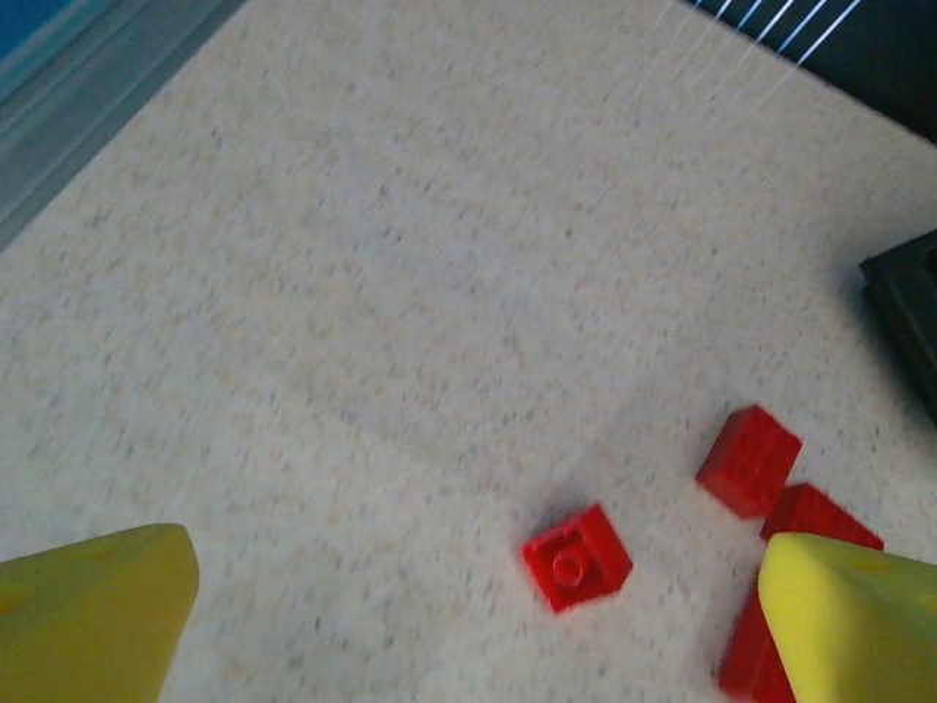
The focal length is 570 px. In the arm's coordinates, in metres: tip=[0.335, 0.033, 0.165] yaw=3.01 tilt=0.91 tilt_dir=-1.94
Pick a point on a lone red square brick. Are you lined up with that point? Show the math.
Lone red square brick: pixel (577, 557)
Spot straight below the gripper: (368, 580)
Gap right in the picture ≈ 0.082 m
Gap up in the picture ≈ 0.010 m
Picture right, in the arm's axes = (cos(yaw), sin(yaw)) = (cos(3.01), sin(3.01)) = (-0.991, 0.131)
Picture up, in the arm's axes = (-sin(yaw), cos(yaw)) = (-0.131, -0.991)
Move = gap right * picture right + gap up * picture up = 0.082 * (-0.991, 0.131) + 0.010 * (-0.131, -0.991) = (-0.083, 0.001) m
Goal = tip + move = (0.335, 0.033) + (-0.083, 0.001) = (0.252, 0.034) m
Length of the move = sqrt((-0.083)^2 + 0.001^2) = 0.083 m
Lined up (within 0.02 m)? 0.083 >= 0.02, so no
